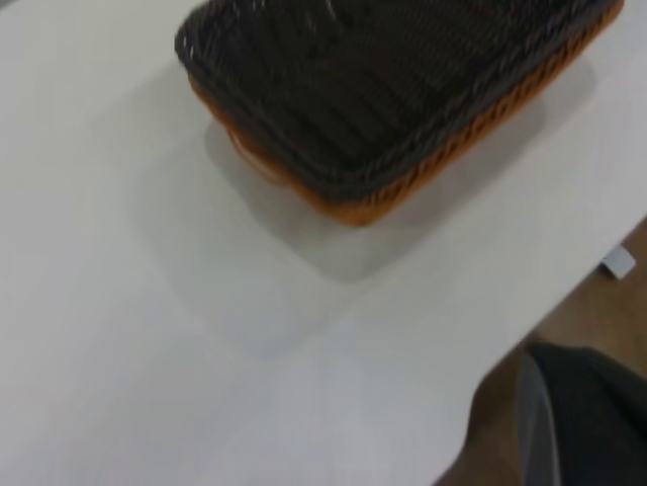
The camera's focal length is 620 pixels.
1. Give an estimate of the distance between the stacked baskets near (x=394, y=91) and the spot at (x=155, y=25).
Roughly 24.4 cm
2. Depth to the stacked baskets near (x=394, y=91), please.
Roughly 51.2 cm
3. From where the camera is, is the spot at (x=371, y=447) the more distant one compared to the spot at (x=119, y=34)?
Nope
